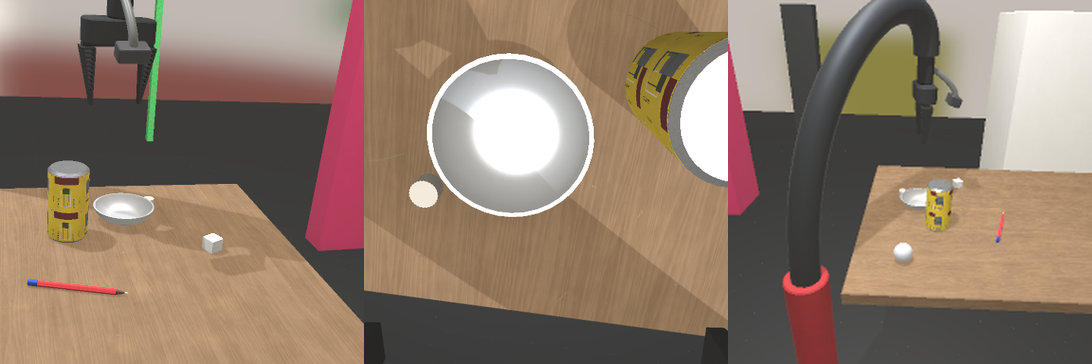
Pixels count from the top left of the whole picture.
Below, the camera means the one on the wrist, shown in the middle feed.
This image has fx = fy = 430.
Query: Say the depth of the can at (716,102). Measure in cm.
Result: ~17.5 cm
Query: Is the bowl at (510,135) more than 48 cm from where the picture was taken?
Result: no
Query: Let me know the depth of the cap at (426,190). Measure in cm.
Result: ~30.3 cm
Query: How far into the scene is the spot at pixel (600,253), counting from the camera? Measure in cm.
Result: ~33.6 cm
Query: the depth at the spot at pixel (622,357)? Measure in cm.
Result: ~152.8 cm
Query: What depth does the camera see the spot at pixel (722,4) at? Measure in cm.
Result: ~27.5 cm
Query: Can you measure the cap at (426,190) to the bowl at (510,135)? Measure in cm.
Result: ~7.2 cm
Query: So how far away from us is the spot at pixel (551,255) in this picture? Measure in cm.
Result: ~33.8 cm
